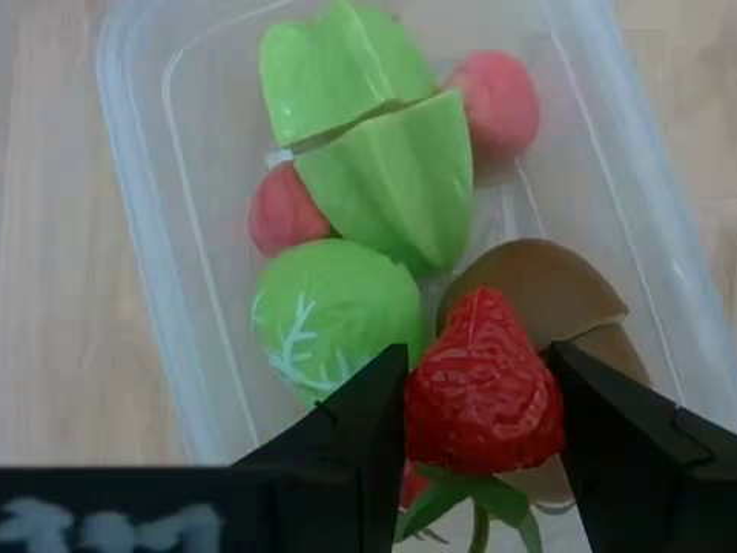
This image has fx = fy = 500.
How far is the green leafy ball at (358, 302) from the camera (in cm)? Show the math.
Physical size ≈ 4.0 cm
Endpoints: (260, 342), (414, 280)
Size in pixels = √((414 − 260)² + (342 − 280)²) = 166 px
Depth = focal length × physical size ÷ size in pixels = 500 × 4.0 ÷ 166 = 12.0 cm
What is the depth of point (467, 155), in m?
0.129
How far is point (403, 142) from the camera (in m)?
0.122
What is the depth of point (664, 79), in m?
0.160
